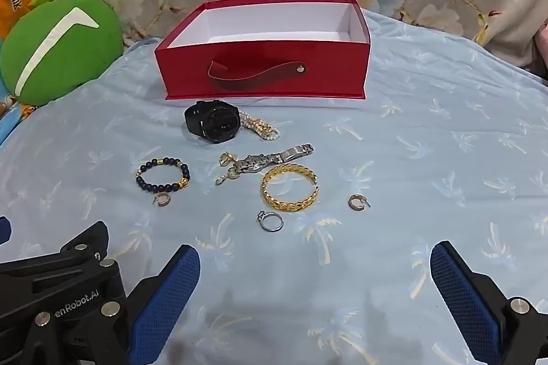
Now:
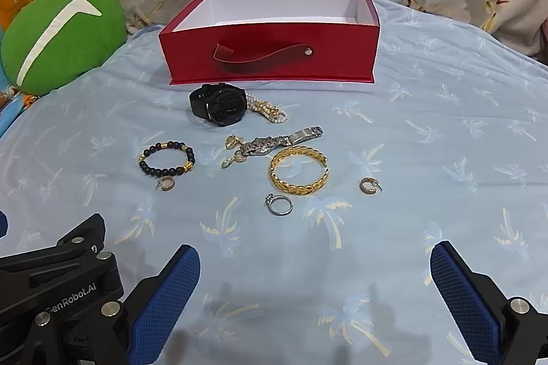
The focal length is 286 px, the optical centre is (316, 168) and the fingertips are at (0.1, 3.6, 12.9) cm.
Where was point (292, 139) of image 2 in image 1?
[283, 156]
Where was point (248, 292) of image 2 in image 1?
[241, 304]
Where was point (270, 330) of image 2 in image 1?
[263, 340]
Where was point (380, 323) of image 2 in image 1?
[367, 335]
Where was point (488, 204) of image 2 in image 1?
[476, 218]
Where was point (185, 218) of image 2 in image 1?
[181, 233]
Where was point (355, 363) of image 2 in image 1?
out of view
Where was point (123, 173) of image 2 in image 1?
[120, 188]
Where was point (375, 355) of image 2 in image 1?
out of view
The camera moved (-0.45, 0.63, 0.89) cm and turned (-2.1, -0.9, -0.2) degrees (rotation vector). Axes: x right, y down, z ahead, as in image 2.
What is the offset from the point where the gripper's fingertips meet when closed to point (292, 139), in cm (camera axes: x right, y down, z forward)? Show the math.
Match in image 1: (283, 156)
Lens distortion: small
Corrected for the turn = (283, 156) rotated by (2.1, 0.9, 0.2) degrees = (288, 145)
Disparity in y = 145 - 139 = 6 px, too small to triangulate
Depth by eye ≈ 30.3 cm
Right of the camera = (x - centre x) * depth / focal length = (292 - 316) * 30.3 / 286 = -2.5 cm
Down from the camera = (y - centre y) * depth / focal length = (139 - 168) * 30.3 / 286 = -3.1 cm
Offset = (right, down, depth) - fingertips = (-2.5, -3.1, 30.3) - (0.1, 3.6, 12.9) = (-2.6, -6.7, 17.4) cm
Would closing now pinch that exact spot? no
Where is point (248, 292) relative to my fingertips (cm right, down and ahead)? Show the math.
Match in image 1: (241, 304)
Lens distortion: too large to triangulate
Depth by eye ≈ 18.8 cm
Right of the camera ≈ -4.9 cm
Down from the camera ≈ 8.9 cm
Offset = (right, down, depth) - fingertips = (-4.9, 8.9, 18.8) - (0.1, 3.6, 12.9) = (-5.0, 5.3, 5.9) cm
Would closing now pinch that exact spot? no
